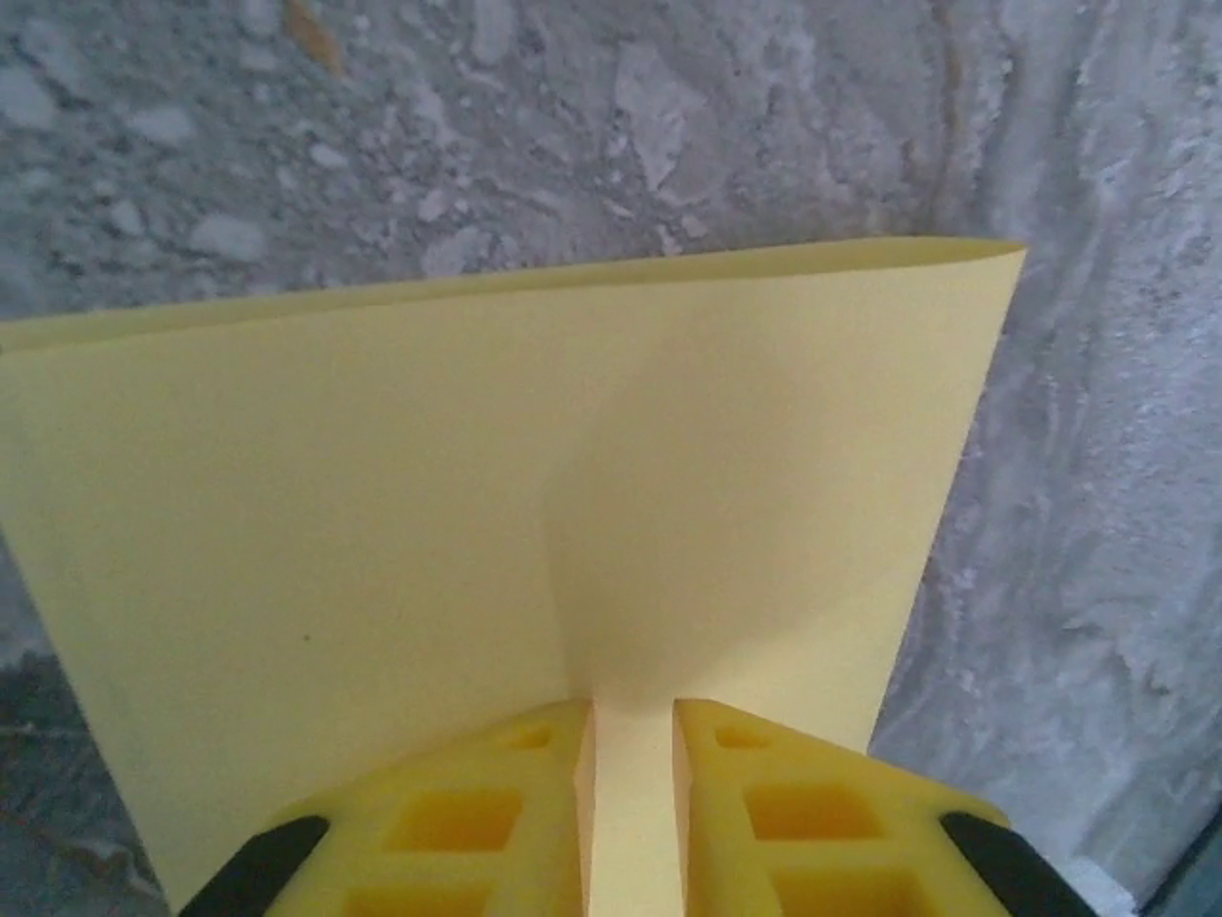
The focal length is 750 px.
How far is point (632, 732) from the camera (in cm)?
9.5
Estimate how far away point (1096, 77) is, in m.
0.090
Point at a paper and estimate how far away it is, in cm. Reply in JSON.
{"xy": [333, 530], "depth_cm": 6.3}
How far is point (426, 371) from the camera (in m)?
0.060
